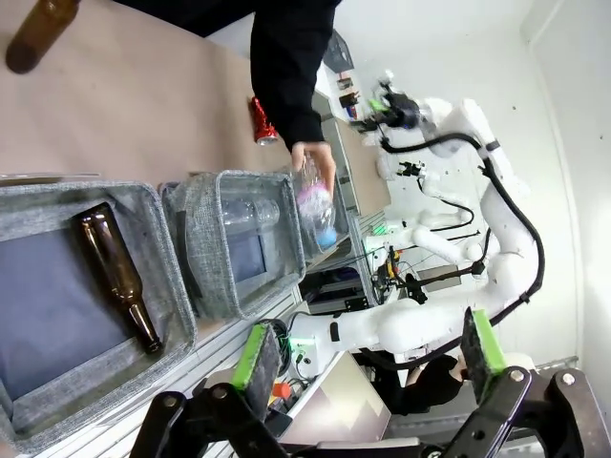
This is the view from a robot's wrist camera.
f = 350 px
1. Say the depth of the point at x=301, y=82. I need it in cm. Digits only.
65.4
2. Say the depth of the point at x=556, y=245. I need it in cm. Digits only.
283.0
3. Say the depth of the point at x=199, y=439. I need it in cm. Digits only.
9.3
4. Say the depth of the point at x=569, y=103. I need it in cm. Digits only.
223.5
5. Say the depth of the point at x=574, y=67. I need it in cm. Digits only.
191.6
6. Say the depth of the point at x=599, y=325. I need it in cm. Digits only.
243.1
